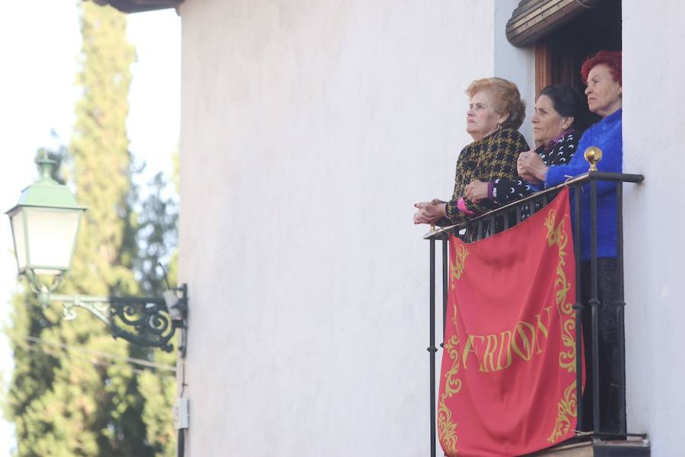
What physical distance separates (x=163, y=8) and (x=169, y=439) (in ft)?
55.6

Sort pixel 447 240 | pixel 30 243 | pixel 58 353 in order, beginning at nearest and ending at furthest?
pixel 447 240 → pixel 30 243 → pixel 58 353

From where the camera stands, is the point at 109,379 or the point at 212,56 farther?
the point at 109,379

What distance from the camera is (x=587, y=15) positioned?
1185 centimetres

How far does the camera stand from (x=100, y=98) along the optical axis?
40.1 meters

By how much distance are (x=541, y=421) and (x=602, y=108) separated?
1.44 metres

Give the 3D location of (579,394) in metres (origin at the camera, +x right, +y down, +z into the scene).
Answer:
(0.91, 0.64, 9.01)

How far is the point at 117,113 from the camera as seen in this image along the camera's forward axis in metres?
40.4

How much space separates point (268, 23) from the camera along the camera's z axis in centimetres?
1715

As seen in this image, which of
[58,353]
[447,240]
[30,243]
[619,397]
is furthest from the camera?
[58,353]

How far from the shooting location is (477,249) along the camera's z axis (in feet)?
34.7

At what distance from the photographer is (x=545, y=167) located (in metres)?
9.75

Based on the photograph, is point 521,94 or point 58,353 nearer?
point 521,94

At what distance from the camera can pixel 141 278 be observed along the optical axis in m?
41.6

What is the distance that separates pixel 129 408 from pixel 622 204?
28.4 m

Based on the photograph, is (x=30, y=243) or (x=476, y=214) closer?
(x=476, y=214)

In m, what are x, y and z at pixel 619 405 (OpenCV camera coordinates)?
(1.07, 0.69, 9.10)

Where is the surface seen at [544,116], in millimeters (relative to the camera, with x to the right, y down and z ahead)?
(893, -496, 10389)

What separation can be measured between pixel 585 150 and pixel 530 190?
60 centimetres

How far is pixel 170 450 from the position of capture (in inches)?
1459

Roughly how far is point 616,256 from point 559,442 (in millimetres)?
832

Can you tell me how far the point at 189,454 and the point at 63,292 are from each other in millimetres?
19267

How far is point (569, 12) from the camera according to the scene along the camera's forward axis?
11089mm
